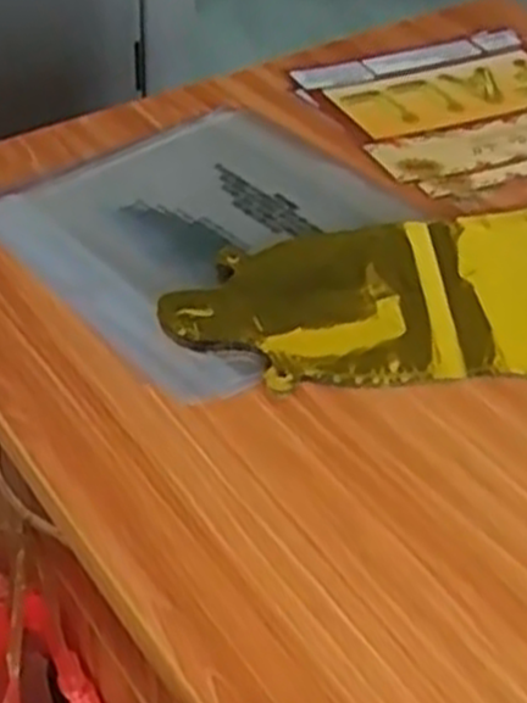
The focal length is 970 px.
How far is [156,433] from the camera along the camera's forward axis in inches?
16.97

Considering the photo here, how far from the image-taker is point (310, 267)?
512mm

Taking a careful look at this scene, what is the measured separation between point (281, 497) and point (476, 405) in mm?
109

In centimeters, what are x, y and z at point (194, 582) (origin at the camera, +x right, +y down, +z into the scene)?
(-2.7, 9.0, 37.5)

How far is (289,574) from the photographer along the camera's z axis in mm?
387

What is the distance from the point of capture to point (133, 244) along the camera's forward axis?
0.536 m

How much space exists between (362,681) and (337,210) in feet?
0.957

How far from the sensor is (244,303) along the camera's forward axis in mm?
488

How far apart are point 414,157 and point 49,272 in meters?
0.245

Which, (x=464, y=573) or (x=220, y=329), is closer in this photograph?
(x=464, y=573)

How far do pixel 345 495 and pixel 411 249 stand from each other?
0.171 metres

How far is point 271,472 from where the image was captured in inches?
16.64

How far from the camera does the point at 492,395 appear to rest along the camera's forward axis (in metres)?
0.466

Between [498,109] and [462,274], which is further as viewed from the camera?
[498,109]

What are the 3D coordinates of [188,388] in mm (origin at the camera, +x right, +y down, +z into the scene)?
(-35, 17, 453)

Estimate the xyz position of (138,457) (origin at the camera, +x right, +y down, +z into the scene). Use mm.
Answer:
(-54, 46, 418)

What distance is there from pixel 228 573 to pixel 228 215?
0.247 m

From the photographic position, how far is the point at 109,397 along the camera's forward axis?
44.1 centimetres

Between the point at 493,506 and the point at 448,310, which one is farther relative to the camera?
the point at 448,310

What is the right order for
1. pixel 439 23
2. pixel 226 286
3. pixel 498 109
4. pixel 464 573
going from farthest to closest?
pixel 439 23 → pixel 498 109 → pixel 226 286 → pixel 464 573

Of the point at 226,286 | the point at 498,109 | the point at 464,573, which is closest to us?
the point at 464,573

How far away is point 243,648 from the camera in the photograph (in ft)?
1.174

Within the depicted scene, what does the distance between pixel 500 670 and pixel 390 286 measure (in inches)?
8.29
